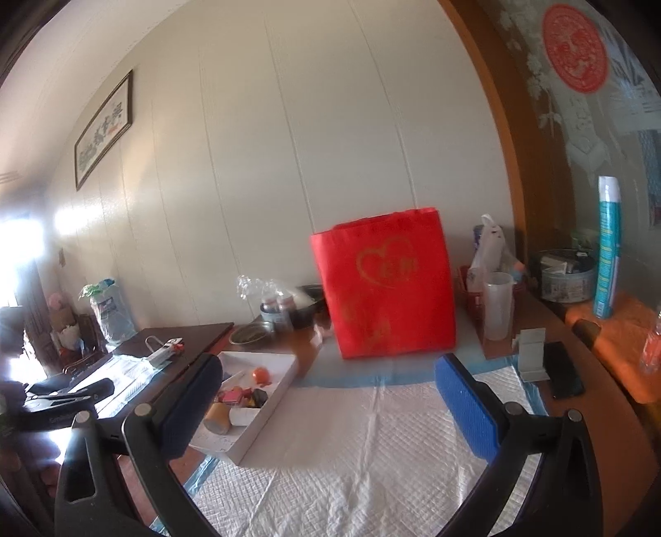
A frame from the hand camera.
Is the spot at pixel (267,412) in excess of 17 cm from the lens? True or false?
True.
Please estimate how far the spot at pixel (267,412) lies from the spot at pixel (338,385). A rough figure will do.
16 cm.
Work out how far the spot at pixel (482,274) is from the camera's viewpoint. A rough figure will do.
54 cm.
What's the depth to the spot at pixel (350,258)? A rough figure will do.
48 cm.
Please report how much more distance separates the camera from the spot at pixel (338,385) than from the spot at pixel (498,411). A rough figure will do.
43 cm.
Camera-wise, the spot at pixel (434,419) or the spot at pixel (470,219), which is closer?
The spot at pixel (434,419).
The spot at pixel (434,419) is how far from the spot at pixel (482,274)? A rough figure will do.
38 cm.
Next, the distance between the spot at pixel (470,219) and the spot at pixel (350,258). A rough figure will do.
60 cm.
